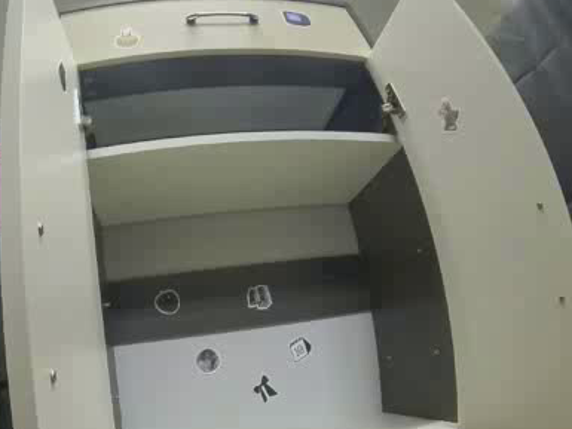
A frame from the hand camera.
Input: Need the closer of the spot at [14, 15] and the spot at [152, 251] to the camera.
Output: spot at [14, 15]
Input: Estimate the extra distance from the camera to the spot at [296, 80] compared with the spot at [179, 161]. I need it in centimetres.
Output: 14.2
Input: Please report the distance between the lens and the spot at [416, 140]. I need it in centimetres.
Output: 63.1
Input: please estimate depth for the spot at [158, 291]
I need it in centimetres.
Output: 71.3
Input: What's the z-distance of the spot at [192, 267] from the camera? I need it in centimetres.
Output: 74.5
